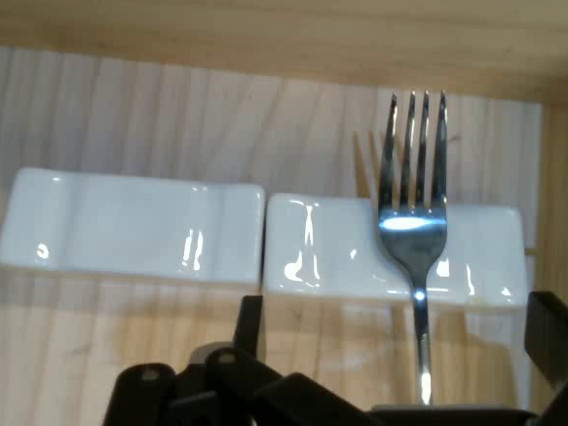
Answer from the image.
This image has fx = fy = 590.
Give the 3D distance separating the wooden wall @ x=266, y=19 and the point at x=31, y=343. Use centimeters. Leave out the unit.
16.5

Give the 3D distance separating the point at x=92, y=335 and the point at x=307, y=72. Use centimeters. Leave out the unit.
14.7

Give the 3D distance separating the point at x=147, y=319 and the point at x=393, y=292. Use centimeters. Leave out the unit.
10.4

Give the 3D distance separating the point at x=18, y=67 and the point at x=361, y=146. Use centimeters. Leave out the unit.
16.0

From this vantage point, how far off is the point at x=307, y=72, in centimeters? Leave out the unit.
26.1

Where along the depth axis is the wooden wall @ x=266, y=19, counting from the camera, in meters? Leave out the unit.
0.219

